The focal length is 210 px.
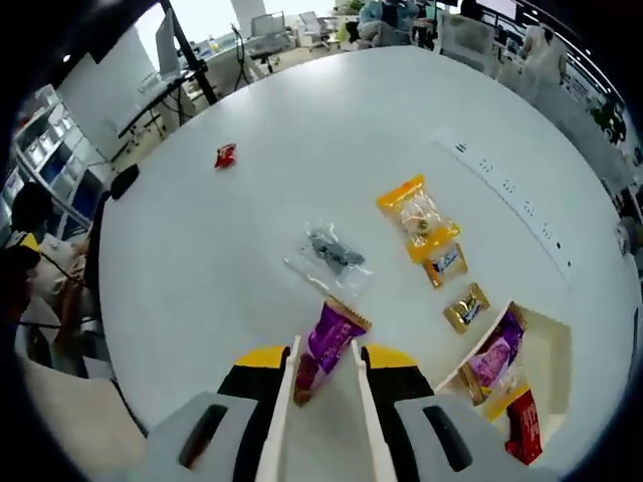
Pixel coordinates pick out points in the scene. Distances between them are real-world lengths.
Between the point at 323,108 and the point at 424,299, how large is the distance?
0.308 meters

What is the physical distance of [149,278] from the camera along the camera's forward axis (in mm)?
200

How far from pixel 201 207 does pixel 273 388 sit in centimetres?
23.9

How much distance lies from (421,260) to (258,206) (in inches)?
6.73

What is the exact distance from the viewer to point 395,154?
0.229 m

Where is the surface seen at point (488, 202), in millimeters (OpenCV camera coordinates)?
(189, -53, 189)

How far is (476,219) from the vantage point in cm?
18.3

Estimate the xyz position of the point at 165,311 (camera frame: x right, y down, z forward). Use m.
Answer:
(-0.179, 0.071, 0.180)

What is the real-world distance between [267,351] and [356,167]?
0.204 metres

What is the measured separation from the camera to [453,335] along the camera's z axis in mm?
144

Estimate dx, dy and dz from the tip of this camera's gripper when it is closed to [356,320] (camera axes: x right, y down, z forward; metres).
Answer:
(0.011, -0.001, 0.024)

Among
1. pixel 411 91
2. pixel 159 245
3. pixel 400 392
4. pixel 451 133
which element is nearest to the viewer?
pixel 400 392

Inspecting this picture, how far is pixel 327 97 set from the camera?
0.998 ft

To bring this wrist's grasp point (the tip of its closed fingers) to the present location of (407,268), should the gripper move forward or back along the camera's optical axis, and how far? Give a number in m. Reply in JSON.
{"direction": "forward", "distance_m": 0.045}

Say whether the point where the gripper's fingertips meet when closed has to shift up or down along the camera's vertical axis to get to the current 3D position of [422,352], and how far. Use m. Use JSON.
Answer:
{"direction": "down", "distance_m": 0.028}

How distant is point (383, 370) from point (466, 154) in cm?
28.4

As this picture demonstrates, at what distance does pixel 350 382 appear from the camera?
0.141 m

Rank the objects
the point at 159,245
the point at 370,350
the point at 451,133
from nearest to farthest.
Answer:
the point at 370,350
the point at 159,245
the point at 451,133

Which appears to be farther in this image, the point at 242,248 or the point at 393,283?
the point at 242,248

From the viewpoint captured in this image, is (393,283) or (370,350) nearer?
(370,350)

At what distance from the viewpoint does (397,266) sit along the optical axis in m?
0.175

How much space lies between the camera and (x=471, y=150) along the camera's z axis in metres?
0.224

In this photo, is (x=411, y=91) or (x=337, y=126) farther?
(x=411, y=91)

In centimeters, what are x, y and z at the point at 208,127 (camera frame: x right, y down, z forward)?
(-23.3, -24.1, 32.5)

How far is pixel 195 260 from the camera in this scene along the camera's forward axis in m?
0.201

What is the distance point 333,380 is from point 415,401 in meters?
0.106

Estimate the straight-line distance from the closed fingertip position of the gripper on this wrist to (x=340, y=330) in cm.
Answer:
2.1
